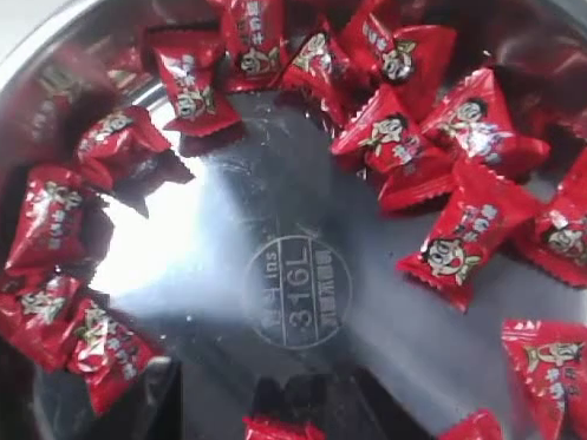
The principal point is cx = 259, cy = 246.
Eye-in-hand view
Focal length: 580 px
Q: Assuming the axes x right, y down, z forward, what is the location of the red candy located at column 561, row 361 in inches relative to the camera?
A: [3.2, 1.3, 6.3]
